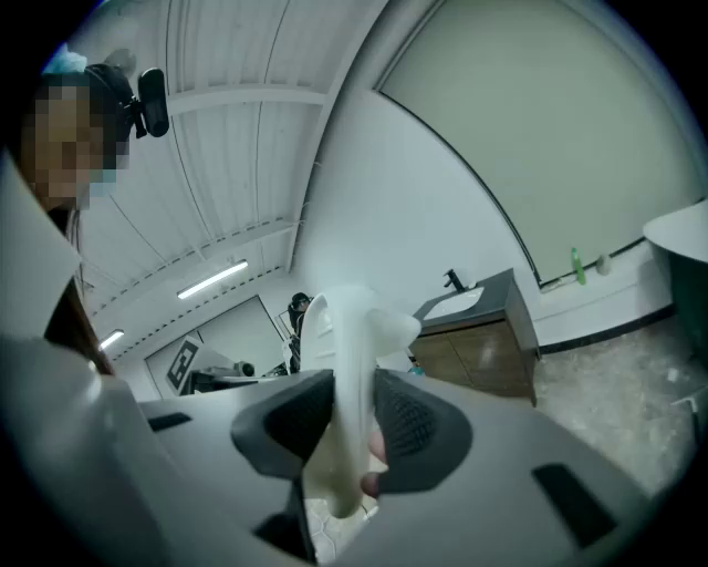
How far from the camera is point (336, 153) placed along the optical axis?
4.836 feet

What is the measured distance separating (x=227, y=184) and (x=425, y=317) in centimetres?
228.9

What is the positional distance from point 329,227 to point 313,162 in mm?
827

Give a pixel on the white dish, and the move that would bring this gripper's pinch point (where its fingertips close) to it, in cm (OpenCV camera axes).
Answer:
[344,387], offset (0.0, 1.3, -0.9)

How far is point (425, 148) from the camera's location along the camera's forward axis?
2.969 ft

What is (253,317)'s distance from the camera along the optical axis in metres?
3.523

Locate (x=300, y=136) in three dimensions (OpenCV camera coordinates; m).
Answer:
(-0.579, -1.566, 1.395)

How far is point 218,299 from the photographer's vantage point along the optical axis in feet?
10.592

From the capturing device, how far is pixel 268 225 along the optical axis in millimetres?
2349

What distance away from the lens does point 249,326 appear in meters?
3.429

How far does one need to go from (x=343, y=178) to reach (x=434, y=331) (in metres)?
1.639

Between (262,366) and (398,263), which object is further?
(262,366)

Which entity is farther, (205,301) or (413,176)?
(205,301)

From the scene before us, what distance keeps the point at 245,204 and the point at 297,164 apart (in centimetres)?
81.2

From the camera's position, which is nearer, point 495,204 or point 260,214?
point 495,204

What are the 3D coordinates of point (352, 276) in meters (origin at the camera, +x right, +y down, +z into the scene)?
(-0.033, -0.100, 2.220)

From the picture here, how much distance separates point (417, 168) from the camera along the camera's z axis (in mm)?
1018

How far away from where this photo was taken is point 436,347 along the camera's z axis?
994 millimetres
